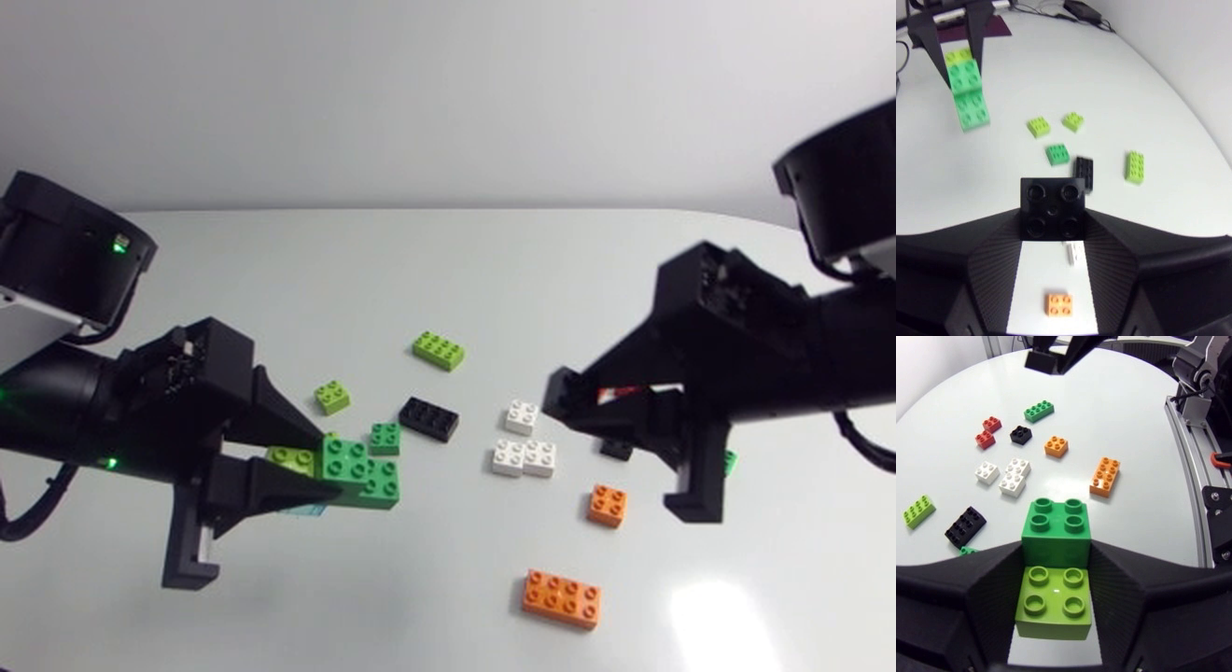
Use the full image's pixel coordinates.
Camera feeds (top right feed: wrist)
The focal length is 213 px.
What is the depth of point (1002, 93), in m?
0.450
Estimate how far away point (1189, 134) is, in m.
0.534
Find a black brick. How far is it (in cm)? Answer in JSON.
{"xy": [1056, 202], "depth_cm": 10.0}
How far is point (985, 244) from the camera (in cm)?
5.0
